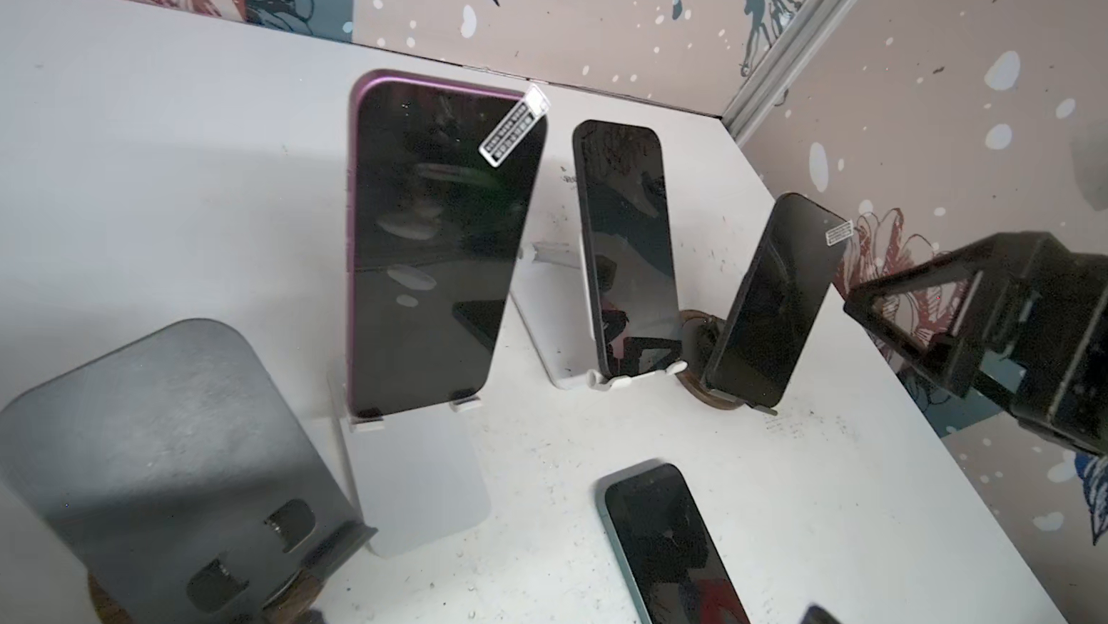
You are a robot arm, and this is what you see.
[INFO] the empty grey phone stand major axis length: 10 centimeters
